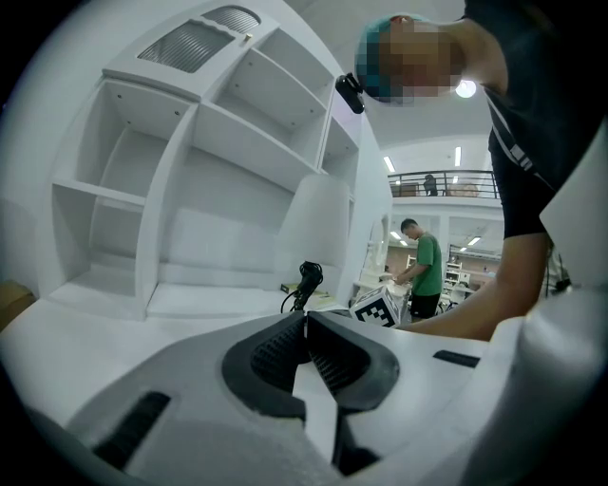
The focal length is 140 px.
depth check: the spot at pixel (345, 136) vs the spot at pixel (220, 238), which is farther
The spot at pixel (345, 136), it's more distant.
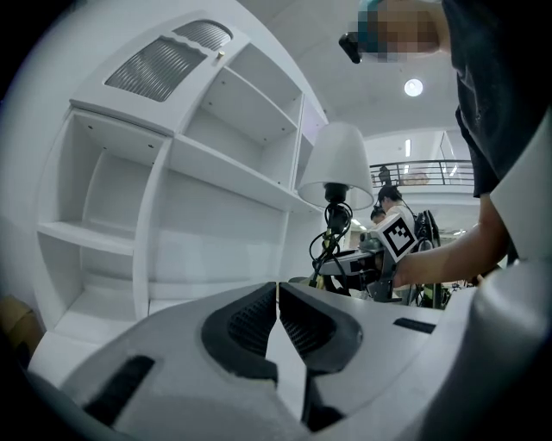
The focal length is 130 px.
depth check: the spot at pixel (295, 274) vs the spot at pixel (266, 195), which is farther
The spot at pixel (295, 274), it's more distant.
